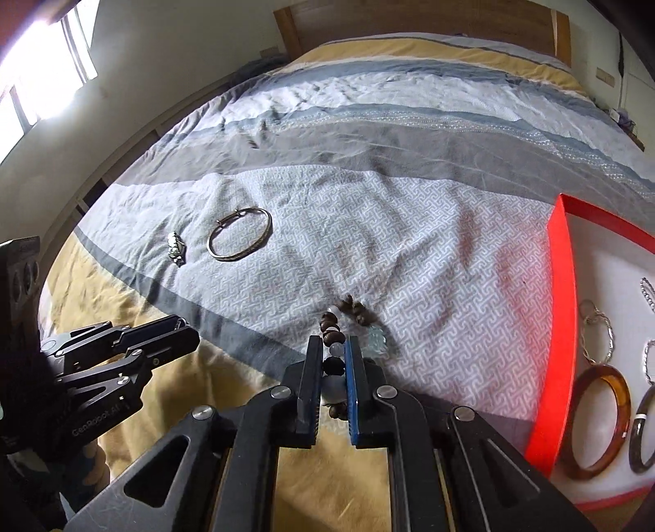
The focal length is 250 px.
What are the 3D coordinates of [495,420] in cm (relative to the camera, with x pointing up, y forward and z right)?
(-7.9, 10.2, 9.0)

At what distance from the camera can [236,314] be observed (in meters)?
0.178

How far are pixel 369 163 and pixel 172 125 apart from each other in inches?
64.50

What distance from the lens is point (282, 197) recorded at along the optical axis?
251 millimetres

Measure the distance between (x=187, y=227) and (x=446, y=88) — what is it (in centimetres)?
59.3

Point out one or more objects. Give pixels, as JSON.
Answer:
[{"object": "dark bangle", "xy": [644, 429]}, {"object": "red box", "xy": [559, 295]}, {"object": "brown beaded bracelet", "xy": [334, 334]}, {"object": "amber bangle", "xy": [599, 417]}]

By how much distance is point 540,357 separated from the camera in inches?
4.34

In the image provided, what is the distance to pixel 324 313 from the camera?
165mm

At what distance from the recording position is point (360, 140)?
0.286 meters

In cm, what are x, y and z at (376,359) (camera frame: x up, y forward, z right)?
(-4.7, 14.2, 2.5)

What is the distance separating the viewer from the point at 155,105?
3.174 feet

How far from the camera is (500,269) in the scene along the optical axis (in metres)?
0.148

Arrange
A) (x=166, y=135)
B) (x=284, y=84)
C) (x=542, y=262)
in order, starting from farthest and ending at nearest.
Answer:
(x=284, y=84) → (x=166, y=135) → (x=542, y=262)

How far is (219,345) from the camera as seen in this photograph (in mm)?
166

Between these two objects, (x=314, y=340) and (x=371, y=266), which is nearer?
(x=314, y=340)

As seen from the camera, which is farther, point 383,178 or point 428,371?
point 383,178

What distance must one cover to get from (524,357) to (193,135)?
83.1cm

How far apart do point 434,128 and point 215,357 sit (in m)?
0.369
